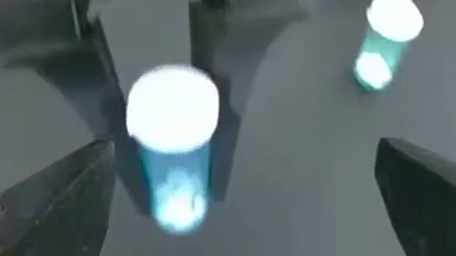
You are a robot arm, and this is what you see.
> The white cap at 173,98 — left of the gripper or not? True or false?
true
